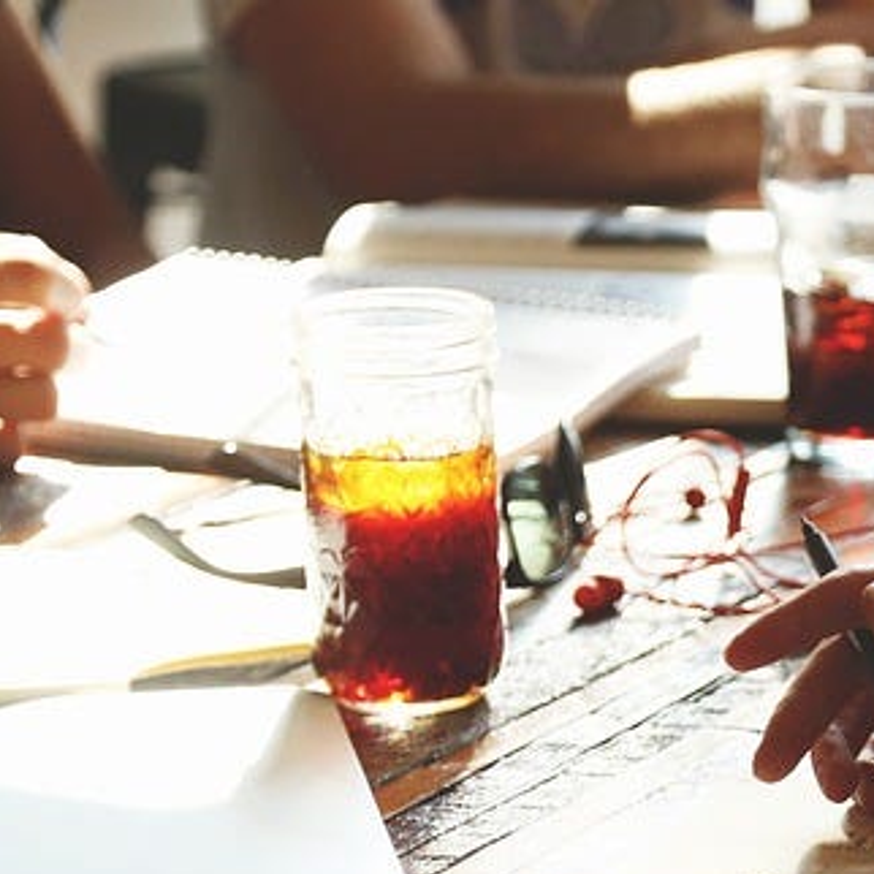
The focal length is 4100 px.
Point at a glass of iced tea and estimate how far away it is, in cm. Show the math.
Pixel: (400, 495)
Opposite edges: (389, 289), (411, 712)
Size in pixels = √((411 - 389)² + (712 - 289)²) = 424 px
Real size ≈ 12.5 cm
Distance = focal length · real size / size in pixels = 4100 · 12.5 / 424 = 120.9 cm
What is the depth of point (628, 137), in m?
1.89
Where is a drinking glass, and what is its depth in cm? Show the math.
Pixel: (872, 248)
Opposite edges: (867, 470), (872, 58)
Size in pixels = √((872 - 867)² + (470 - 58)²) = 412 px
Real size ≈ 15.1 cm
Distance = focal length · real size / size in pixels = 4100 · 15.1 / 412 = 150.3 cm
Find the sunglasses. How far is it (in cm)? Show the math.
Pixel: (522, 525)
Opposite edges: (142, 536), (587, 508)
Size in pixels = √((587 - 142)² + (536 - 508)²) = 446 px
Real size ≈ 14.4 cm
Distance = focal length · real size / size in pixels = 4100 · 14.4 / 446 = 132.4 cm
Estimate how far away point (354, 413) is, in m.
1.21
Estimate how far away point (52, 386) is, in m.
1.43
